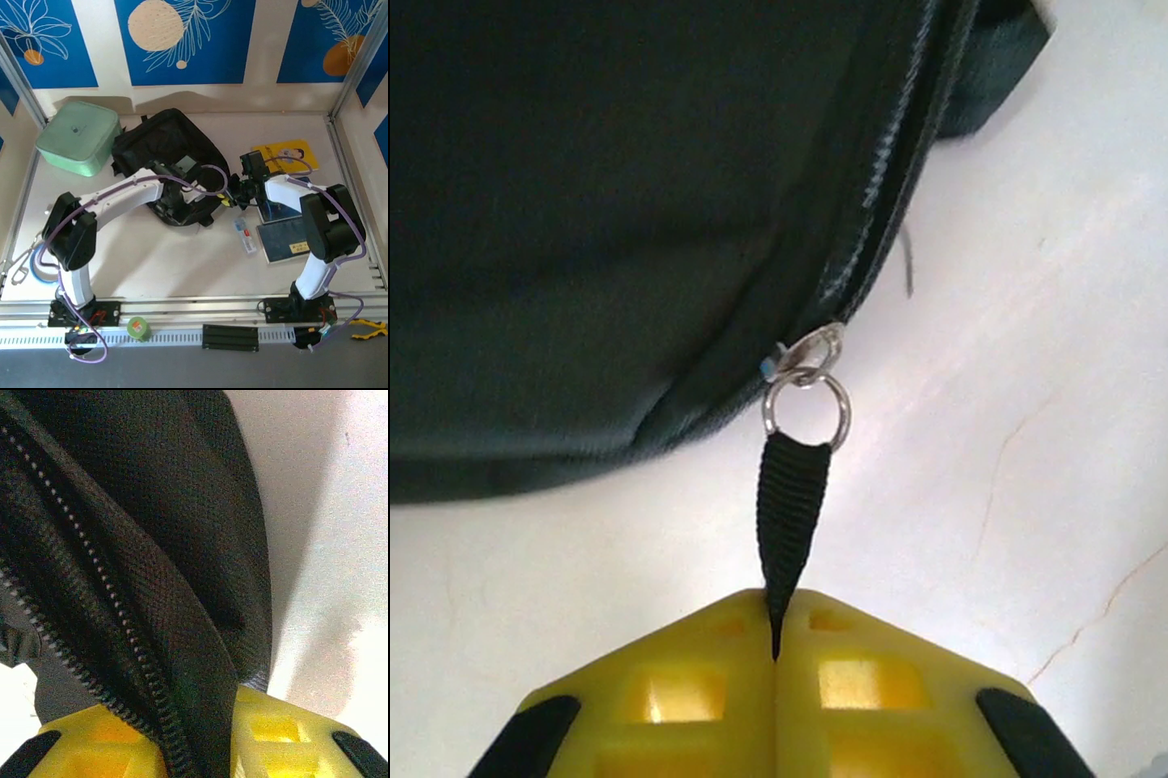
Distance, point (898, 142) to point (760, 167)? Use centimetres. A rough figure will do. 3 cm
Give the range difference of point (405, 679) relative to point (898, 142). Use centimetres. A rough figure will do. 5 cm
Can you measure point (570, 77) to point (405, 679)? Use centimetres. A rough figure will do. 18 cm
Estimate the distance from the camera to point (760, 167). Use centimetres. A rough figure will do. 14 cm
From where the camera is, is point (682, 138) the more distant one compared to point (687, 574)? True or false? false
Work out how far point (596, 675) is from the camera's viewpoint. Use centimetres. A rough figure will do. 7 cm
Camera distance of point (570, 77)? Use centimetres. A rough figure will do. 13 cm
